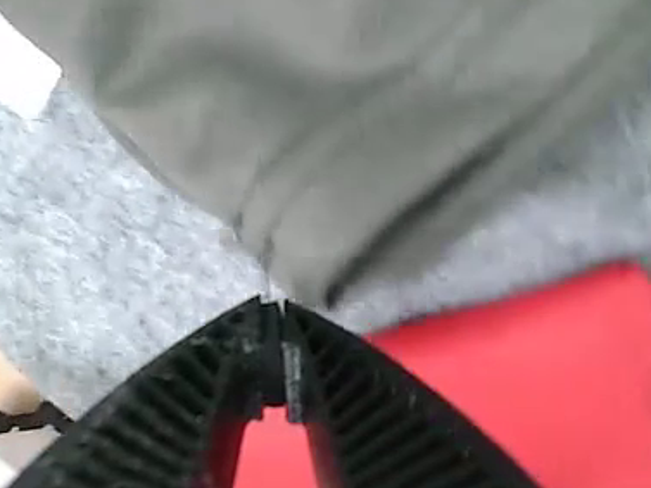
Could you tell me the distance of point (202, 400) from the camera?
0.11 m

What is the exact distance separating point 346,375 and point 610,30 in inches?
3.07

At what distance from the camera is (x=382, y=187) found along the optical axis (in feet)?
0.53

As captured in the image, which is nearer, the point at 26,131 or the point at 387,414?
the point at 387,414

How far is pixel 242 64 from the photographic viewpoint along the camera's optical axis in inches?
6.22

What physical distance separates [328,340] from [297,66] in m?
0.06

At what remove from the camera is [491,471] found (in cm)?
9.4

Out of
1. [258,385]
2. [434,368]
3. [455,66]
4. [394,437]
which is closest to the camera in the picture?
[394,437]

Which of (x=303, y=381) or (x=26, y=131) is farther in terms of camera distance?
(x=26, y=131)

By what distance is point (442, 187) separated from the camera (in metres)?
0.16

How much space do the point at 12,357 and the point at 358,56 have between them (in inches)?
5.68

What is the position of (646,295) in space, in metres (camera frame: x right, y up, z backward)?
(0.067, -0.011, -0.163)

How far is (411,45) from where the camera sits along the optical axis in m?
0.15

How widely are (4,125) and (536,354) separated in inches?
5.12

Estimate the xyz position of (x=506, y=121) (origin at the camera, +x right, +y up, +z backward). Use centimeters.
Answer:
(3.5, 2.4, -15.2)

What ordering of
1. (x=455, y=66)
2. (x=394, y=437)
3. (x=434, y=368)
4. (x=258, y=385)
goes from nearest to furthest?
(x=394, y=437), (x=258, y=385), (x=455, y=66), (x=434, y=368)

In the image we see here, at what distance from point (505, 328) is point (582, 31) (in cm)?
6.6

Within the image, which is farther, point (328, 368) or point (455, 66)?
point (455, 66)

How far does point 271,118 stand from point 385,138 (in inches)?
0.96

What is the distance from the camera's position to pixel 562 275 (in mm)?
173

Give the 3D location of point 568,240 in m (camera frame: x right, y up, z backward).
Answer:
(0.052, 0.001, -0.167)

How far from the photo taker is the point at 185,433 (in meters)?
0.10

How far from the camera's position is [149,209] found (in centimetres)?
18.6
